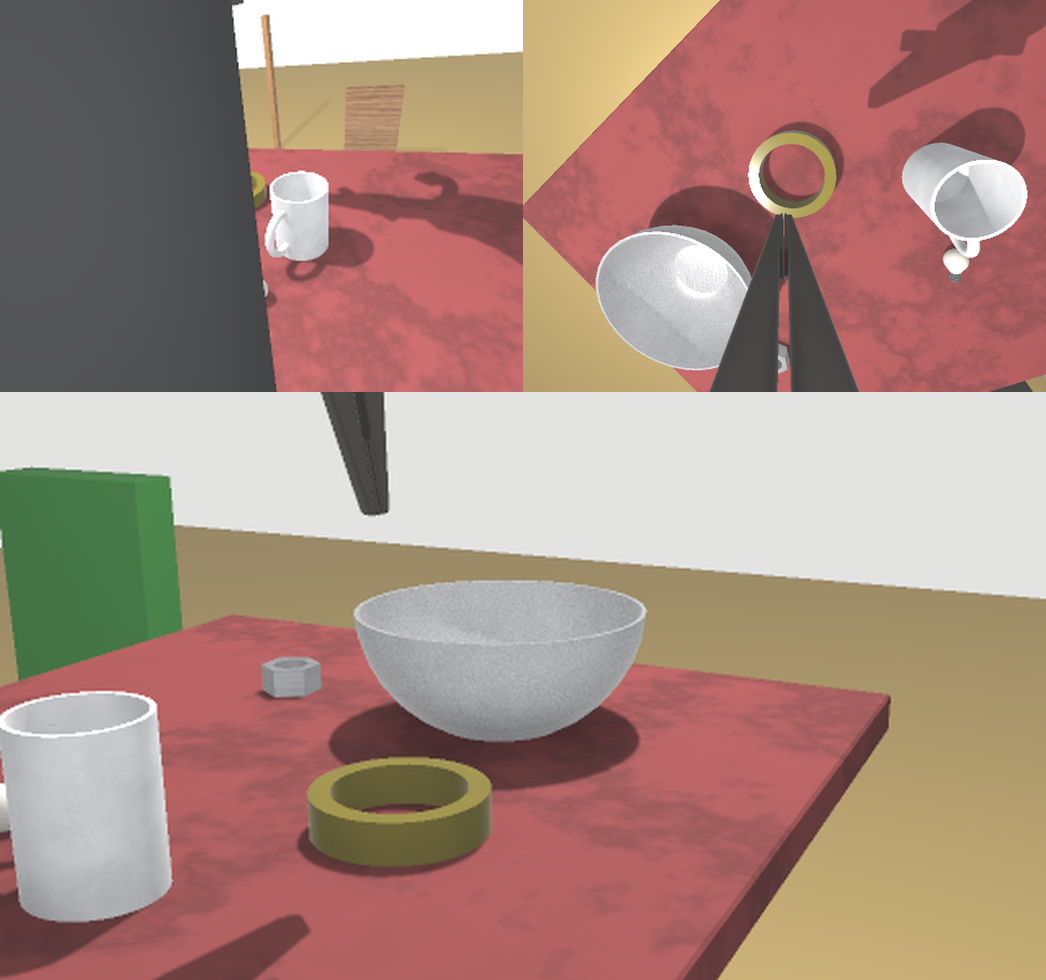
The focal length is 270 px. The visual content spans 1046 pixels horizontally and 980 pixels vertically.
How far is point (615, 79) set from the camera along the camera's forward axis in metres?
1.07

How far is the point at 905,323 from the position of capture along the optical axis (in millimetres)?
382

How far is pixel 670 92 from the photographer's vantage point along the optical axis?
32.1 centimetres

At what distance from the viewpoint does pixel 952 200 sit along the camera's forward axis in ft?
1.01

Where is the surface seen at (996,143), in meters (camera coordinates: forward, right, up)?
(0.293, 0.226, 0.055)

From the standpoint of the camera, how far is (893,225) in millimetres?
338

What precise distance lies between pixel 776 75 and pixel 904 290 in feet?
1.04

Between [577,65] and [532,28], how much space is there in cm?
20.9

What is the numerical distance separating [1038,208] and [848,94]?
9.74 inches

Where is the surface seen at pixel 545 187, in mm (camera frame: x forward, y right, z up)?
(390, -344, 12)

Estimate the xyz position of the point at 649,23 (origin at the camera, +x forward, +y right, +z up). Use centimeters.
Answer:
(98.4, -48.8, 62.7)

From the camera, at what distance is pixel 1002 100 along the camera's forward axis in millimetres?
278

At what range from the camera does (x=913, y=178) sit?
0.911ft

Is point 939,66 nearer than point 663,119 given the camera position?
Yes

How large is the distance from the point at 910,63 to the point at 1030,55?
109mm

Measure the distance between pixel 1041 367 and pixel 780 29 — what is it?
1.792 ft

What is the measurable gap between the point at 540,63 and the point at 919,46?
4.699ft

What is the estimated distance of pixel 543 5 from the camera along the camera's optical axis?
101.4 centimetres

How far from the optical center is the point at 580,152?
0.36 meters
